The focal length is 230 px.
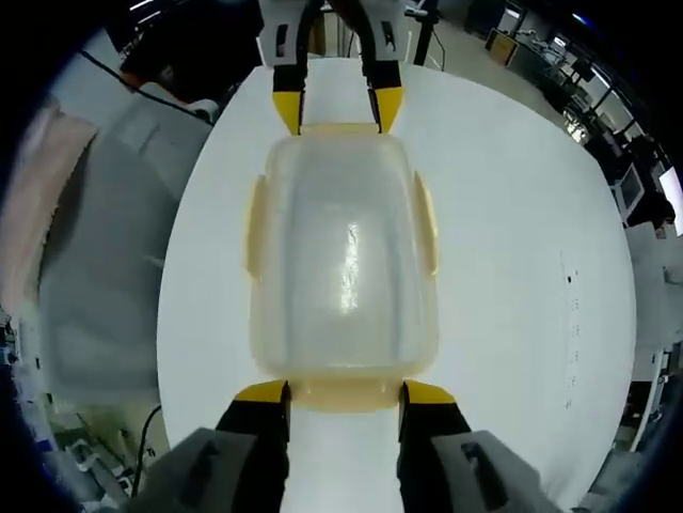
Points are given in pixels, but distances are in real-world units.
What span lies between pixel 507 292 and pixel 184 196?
0.435 m

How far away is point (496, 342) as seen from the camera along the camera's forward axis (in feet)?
0.662

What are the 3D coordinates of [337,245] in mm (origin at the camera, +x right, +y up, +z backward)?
(-4, 25, -190)

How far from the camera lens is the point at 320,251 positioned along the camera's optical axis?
188mm

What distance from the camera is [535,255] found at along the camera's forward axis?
22.6 cm

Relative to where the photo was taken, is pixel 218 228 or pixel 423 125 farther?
pixel 423 125

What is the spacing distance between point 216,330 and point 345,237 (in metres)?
0.162

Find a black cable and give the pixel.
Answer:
(149, 96)

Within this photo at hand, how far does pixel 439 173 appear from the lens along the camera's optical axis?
24.7cm

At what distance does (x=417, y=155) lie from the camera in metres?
0.253

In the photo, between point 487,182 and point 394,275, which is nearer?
point 394,275

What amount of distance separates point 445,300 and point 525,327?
12.8cm

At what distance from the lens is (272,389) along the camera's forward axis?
0.093m

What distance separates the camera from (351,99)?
0.280m

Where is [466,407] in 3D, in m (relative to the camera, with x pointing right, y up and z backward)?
(0.135, -0.145, -0.186)

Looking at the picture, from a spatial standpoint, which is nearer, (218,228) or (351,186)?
(351,186)

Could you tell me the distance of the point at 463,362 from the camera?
0.198 meters

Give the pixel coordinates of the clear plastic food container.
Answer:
(342, 246)

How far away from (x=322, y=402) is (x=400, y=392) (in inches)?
1.68
